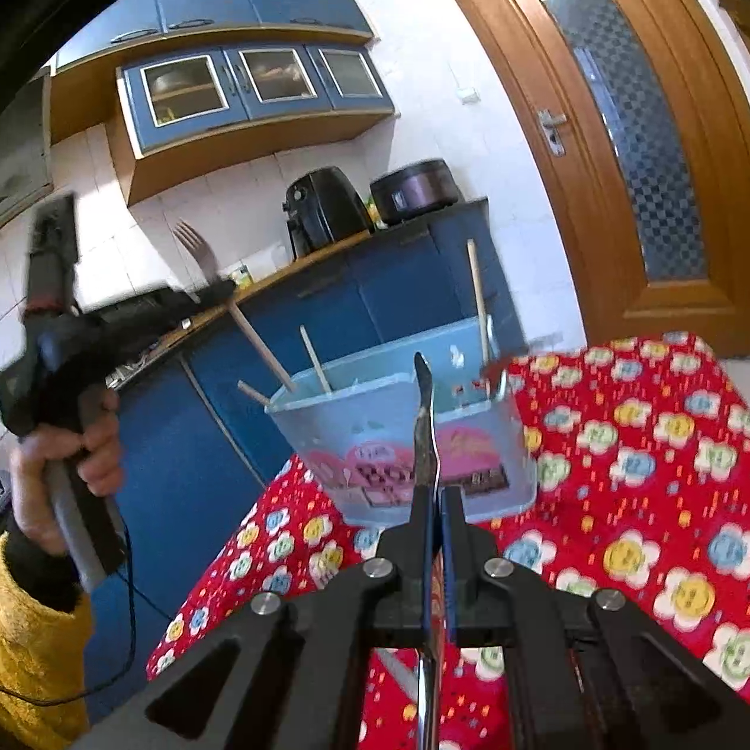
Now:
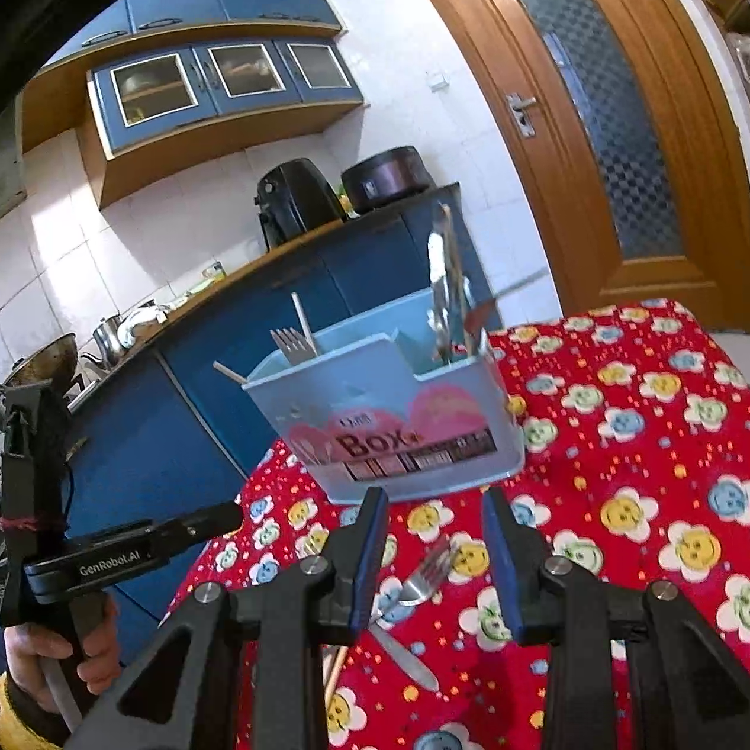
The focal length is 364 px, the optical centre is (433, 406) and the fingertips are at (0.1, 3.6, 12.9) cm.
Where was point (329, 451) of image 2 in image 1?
[347, 476]
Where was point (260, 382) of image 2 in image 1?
[283, 407]
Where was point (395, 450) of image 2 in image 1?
[411, 481]
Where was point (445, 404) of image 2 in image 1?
[461, 443]
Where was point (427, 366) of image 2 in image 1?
[446, 403]
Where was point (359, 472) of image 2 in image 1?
[375, 498]
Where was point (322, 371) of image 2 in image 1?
[343, 405]
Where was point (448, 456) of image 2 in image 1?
[463, 489]
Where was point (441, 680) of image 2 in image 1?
[439, 702]
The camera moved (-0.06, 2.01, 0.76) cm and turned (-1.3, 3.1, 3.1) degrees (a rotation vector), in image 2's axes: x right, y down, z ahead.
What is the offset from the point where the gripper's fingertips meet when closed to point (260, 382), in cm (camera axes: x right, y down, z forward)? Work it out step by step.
In image 1: (283, 407)
Lens distortion: too large to triangulate
Depth by eye ~ 25.6 cm
Right of the camera ~ -13.2 cm
Down from the camera ~ -1.8 cm
From the fingertips = (right, down, depth) - fingertips = (-13.2, -1.8, 25.6) - (0.1, 3.6, 12.9) = (-13.3, -5.4, 12.7) cm
Between the fingers? no
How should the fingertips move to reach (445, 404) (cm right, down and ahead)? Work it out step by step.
In image 1: (461, 443)
Lens distortion: small
Corrected for the turn = (461, 443) rotated by (1.3, -3.1, -3.1) degrees = (443, 434)
Shift in y = 434 - 404 = 30 px
Pixels from centre = 434 - 406 = 28 px
Depth = (focal length * move down - pixels from centre * move ahead) / shift = (364 * 2.01 - 28 * 0.76) / 30 = (731.64 - 21.28) / 30 = 710.36 / 30 = 23.7 cm
Right of the camera = (x - centre x) * depth / focal length = (445 - 433) * 23.7 / 364 = 0.8 cm
Down from the camera = (y - centre y) * depth / focal length = (404 - 406) * 23.7 / 364 = -0.1 cm
From the fingertips = (right, down, depth) - fingertips = (0.8, -0.1, 23.7) - (0.1, 3.6, 12.9) = (0.7, -3.7, 10.8) cm
Between the fingers? no
